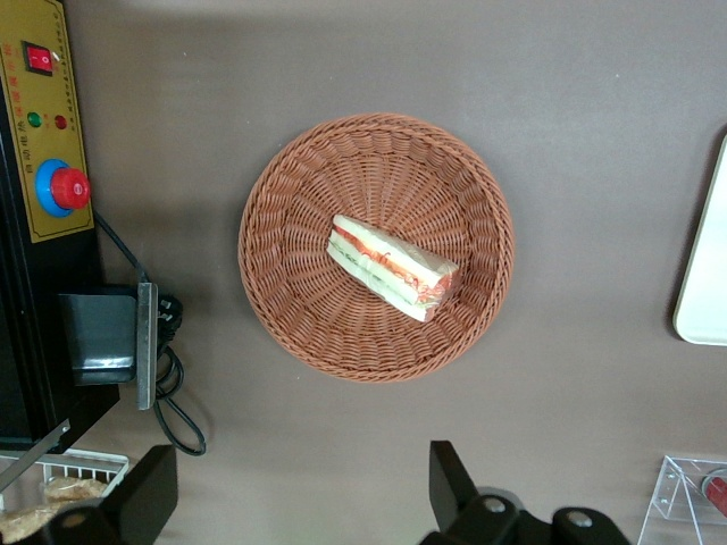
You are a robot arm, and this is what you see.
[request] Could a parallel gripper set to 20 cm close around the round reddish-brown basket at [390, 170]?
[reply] Nope
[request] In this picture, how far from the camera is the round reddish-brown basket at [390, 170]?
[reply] The camera is 48.6 cm from the round reddish-brown basket at [390, 170].
